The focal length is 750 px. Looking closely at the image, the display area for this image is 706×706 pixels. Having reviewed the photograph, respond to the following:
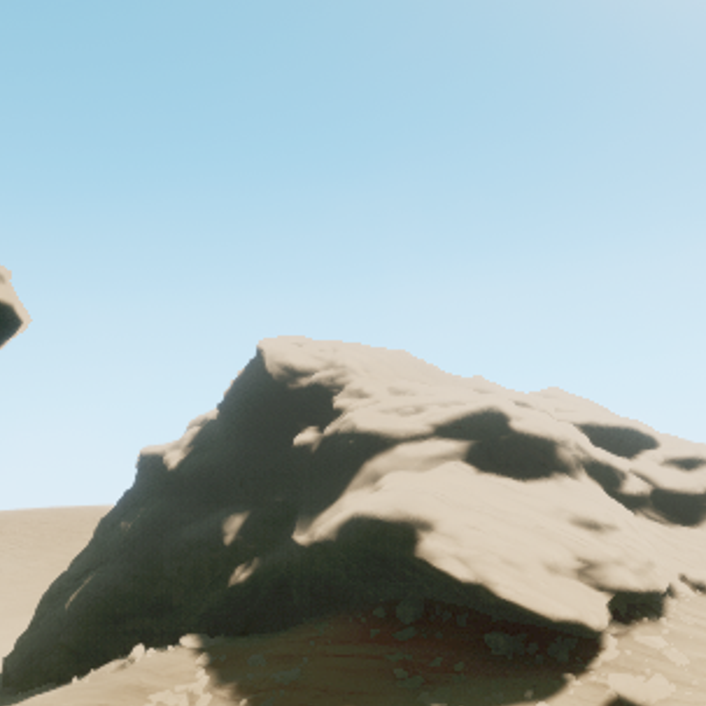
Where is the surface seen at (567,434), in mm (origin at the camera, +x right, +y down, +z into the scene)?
(11911, 4587, 40564)

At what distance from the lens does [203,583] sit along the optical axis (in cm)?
4263

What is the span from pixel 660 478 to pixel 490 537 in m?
15.4

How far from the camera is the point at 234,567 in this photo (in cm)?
4116

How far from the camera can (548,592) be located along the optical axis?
29000mm

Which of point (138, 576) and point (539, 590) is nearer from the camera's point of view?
point (539, 590)

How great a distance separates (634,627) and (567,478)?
9.82 metres

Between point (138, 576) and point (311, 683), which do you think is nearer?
point (311, 683)

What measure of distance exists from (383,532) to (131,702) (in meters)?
13.2

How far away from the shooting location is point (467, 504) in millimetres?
35033

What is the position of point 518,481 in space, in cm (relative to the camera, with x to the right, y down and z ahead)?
(857, 665, 3780)

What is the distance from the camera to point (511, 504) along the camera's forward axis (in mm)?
35155

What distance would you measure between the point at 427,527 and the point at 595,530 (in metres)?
7.69

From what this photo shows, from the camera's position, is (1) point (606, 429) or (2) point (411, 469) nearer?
(2) point (411, 469)

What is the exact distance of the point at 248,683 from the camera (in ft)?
105

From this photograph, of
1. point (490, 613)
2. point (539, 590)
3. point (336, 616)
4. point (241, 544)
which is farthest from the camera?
point (241, 544)

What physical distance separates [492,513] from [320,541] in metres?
8.72

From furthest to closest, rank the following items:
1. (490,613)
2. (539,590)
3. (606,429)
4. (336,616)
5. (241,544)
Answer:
(606,429) → (241,544) → (336,616) → (490,613) → (539,590)

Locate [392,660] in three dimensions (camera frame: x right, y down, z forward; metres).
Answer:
(1.70, 12.62, 30.37)

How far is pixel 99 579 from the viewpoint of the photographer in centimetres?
4724

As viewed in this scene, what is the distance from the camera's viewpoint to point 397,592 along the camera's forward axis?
114 ft

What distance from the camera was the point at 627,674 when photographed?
25.7 meters

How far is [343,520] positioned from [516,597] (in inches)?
413
